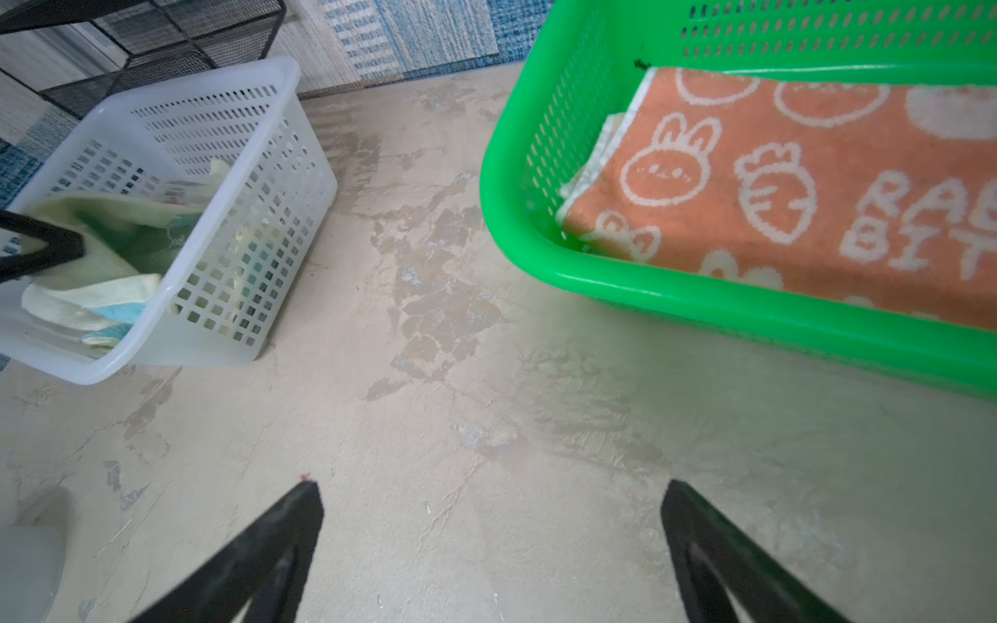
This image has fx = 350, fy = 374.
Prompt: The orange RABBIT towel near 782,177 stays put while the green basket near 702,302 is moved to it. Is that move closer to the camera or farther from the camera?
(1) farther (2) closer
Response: (1)

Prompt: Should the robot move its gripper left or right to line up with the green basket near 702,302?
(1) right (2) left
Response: (1)

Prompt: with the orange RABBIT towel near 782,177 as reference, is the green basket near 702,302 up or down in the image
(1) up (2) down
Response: (2)

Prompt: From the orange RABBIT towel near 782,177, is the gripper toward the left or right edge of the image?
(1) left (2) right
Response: (1)

